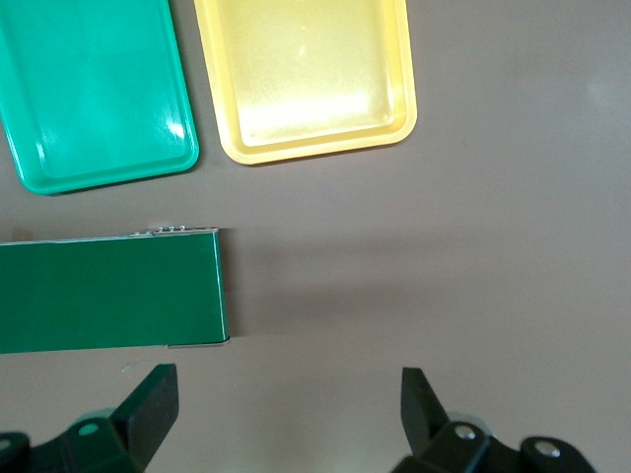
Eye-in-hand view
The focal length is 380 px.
How much distance separates the camera from the spot at (x=332, y=399)? (in millimetres) Reply in plain English. Answer: Measured from the camera, the spot at (x=332, y=399) is 601 millimetres away.
Relative to the spot at (x=106, y=427), how far back does the spot at (x=502, y=184) sit? (in millimetres) Reply in plain English. Answer: The depth of the spot at (x=502, y=184) exceeds that of the spot at (x=106, y=427) by 434 millimetres.
In this picture, how far from the camera is the spot at (x=593, y=236)? (in millimetres) Reply in plain English. Answer: Measured from the camera, the spot at (x=593, y=236) is 555 millimetres away.
I want to know how far the spot at (x=326, y=286) is from the spot at (x=593, y=236). (in millimetres) Reply in plain English. Answer: The 3D distance between the spot at (x=326, y=286) and the spot at (x=593, y=236) comes to 398 millimetres.
